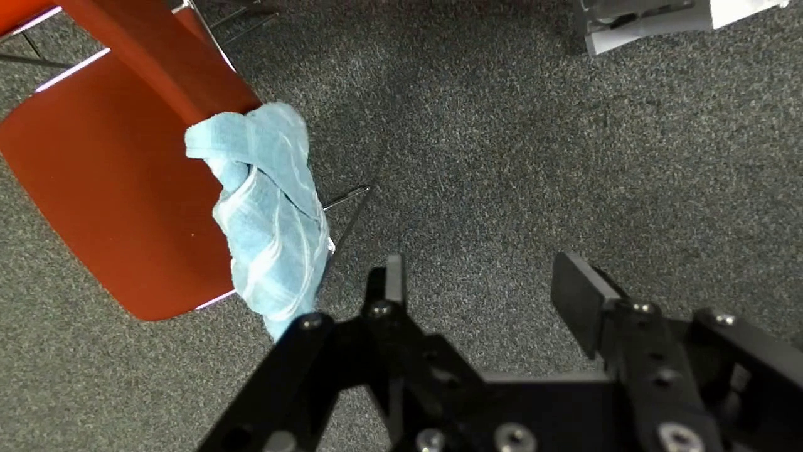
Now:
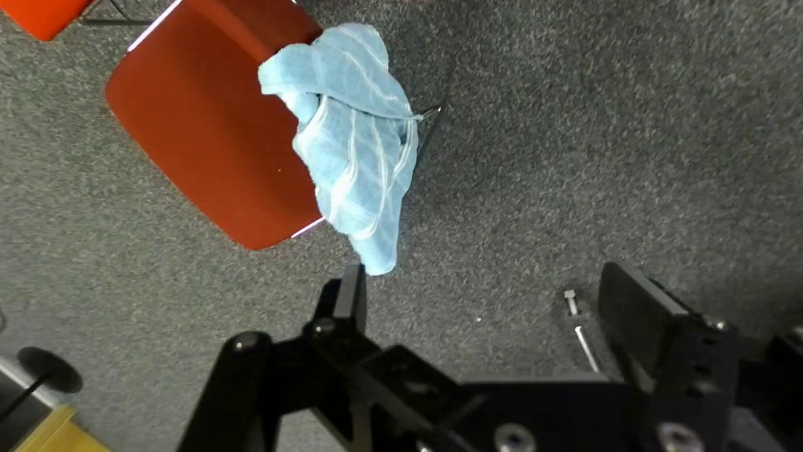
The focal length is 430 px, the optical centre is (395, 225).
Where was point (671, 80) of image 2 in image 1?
[574, 185]
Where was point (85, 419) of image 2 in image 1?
out of view
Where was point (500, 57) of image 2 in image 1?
[428, 147]
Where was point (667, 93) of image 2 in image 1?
[570, 197]
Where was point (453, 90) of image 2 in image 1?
[383, 172]
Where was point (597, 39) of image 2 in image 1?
[513, 143]
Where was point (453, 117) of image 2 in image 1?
[380, 197]
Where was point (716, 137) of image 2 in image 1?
[610, 239]
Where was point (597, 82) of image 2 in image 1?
[512, 180]
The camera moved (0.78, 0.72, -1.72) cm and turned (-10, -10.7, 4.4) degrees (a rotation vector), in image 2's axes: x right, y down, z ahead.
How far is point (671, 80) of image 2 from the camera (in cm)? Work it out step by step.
Match in image 1: (574, 185)
Lens distortion: small
With the camera's turn undone = (574, 185) rotated by (10, 10.7, -4.4) degrees = (679, 79)
Shift in x = 679 - 671 = 8 px, too small to triangulate
Depth by eye ≈ 101.1 cm
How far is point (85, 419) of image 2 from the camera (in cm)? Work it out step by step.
Match in image 1: out of view, so can't triangulate
Depth by eye ≈ 242.4 cm
